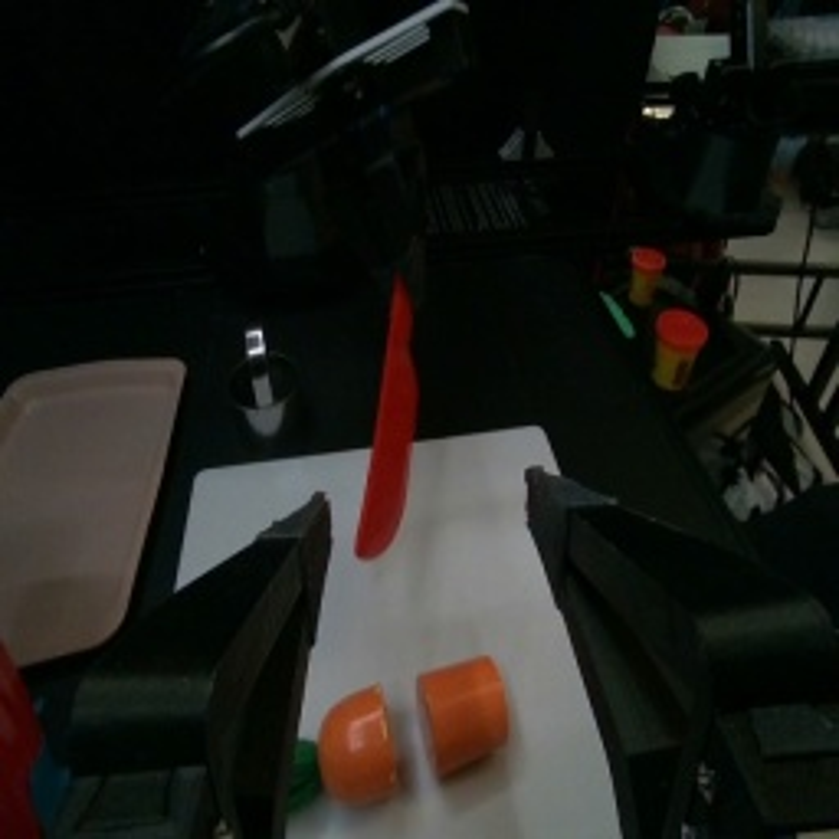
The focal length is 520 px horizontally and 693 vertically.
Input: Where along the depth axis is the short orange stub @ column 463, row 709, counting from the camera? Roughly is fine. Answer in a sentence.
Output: Relative to the camera, the short orange stub @ column 463, row 709 sits at a depth of 24 cm.
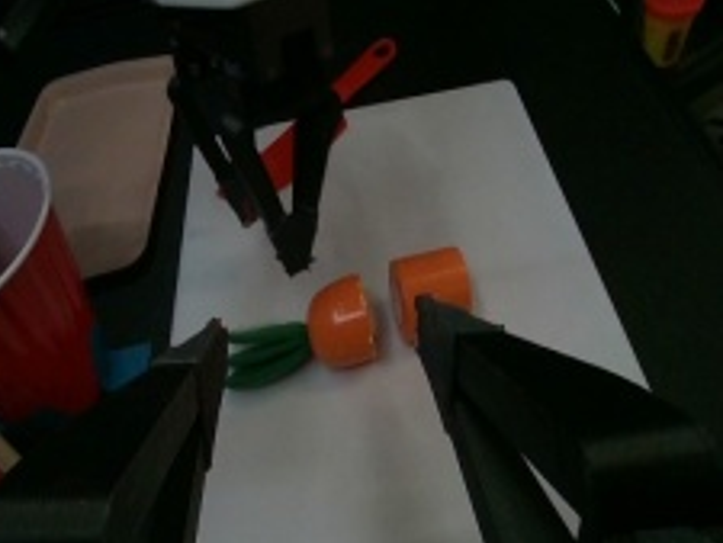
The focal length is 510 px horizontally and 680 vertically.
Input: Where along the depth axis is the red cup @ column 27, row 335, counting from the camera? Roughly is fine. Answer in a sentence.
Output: Relative to the camera, the red cup @ column 27, row 335 sits at a depth of 24 cm.
